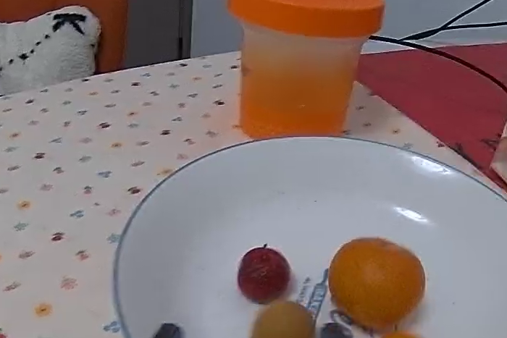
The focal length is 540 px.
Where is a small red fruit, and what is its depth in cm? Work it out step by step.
Position in the image: (263, 273)
Opposite edges: (237, 275), (291, 275)
Apparent size = 291 - 237 = 54 px
Physical size ≈ 2.4 cm
Depth = focal length * physical size / apparent size = 540 * 2.4 / 54 = 24.0 cm
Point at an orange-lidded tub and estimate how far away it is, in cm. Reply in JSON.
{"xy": [303, 58], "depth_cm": 31.7}
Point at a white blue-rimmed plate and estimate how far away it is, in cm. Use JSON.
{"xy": [332, 196], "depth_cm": 28.6}
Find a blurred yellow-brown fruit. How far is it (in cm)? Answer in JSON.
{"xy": [282, 335], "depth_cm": 20.3}
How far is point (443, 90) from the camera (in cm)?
46.4
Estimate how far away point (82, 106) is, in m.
0.388
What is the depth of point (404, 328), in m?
0.233
